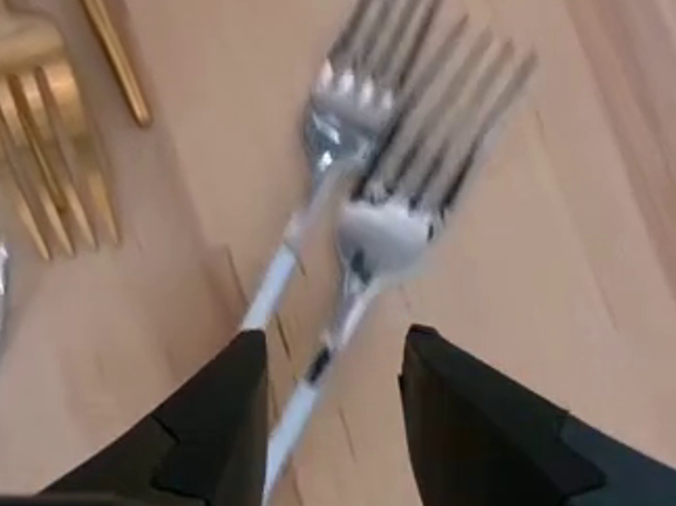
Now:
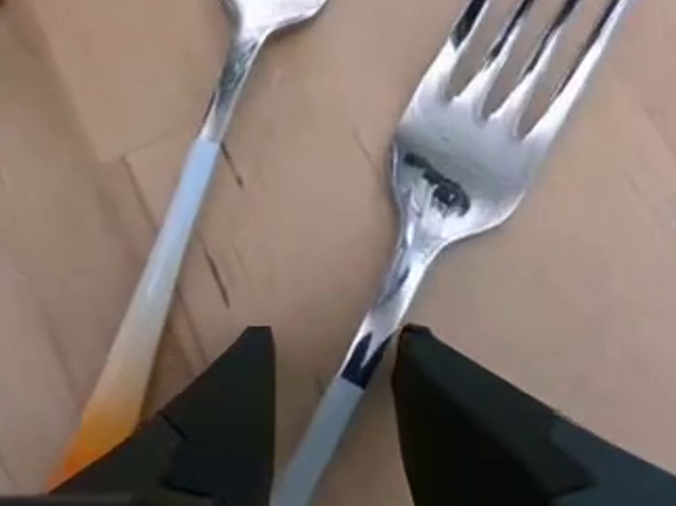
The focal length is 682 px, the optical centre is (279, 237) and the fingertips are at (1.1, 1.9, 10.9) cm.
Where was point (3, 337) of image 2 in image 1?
[138, 361]
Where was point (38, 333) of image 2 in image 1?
[162, 361]
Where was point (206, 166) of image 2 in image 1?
[283, 258]
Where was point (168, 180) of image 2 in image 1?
[255, 265]
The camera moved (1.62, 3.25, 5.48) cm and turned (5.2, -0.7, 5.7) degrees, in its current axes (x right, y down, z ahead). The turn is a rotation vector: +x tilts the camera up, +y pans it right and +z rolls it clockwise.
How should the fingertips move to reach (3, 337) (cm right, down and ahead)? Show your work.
Same point in image 1: (138, 361)
Lens distortion: small
Corrected for the turn = (138, 361) rotated by (-5.2, 0.7, -5.7) degrees = (160, 439)
Parallax in x = 160 - 3 = 157 px
Pixels from centre = 160 - 279 = -119 px
Depth = (focal length * move right - pixels from centre * move ahead) / parallax = (682 * 1.62 - (-119) * 5.48) / 157 = (1104.84 - (-652.12)) / 157 = 1756.96 / 157 = 11.2 cm
Right of the camera = (x - centre x) * depth / focal length = (3 - 279) * 11.2 / 682 = -4.5 cm
Down from the camera = (y - centre y) * depth / focal length = (337 - 237) * 11.2 / 682 = 1.6 cm
Offset = (right, down, depth) - fingertips = (-4.5, 1.6, 11.2) - (1.1, 1.9, 10.9) = (-5.6, -0.3, 0.3) cm
Is that point where the fingertips would close? no
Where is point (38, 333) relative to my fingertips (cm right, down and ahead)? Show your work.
Same point in image 1: (162, 361)
Lens distortion: small
Corrected for the turn = (162, 361) rotated by (-5.2, 0.7, -5.7) degrees = (184, 437)
Parallax in x = 184 - 38 = 146 px
Pixels from centre = 184 - 279 = -95 px
Depth = (focal length * move right - pixels from centre * move ahead) / parallax = (682 * 1.62 - (-95) * 5.48) / 146 = (1104.84 - (-520.6)) / 146 = 1625.44 / 146 = 11.1 cm
Right of the camera = (x - centre x) * depth / focal length = (38 - 279) * 11.1 / 682 = -3.9 cm
Down from the camera = (y - centre y) * depth / focal length = (333 - 237) * 11.1 / 682 = 1.6 cm
Offset = (right, down, depth) - fingertips = (-3.9, 1.6, 11.1) - (1.1, 1.9, 10.9) = (-5.0, -0.3, 0.2) cm
Is that point where the fingertips would close? maybe
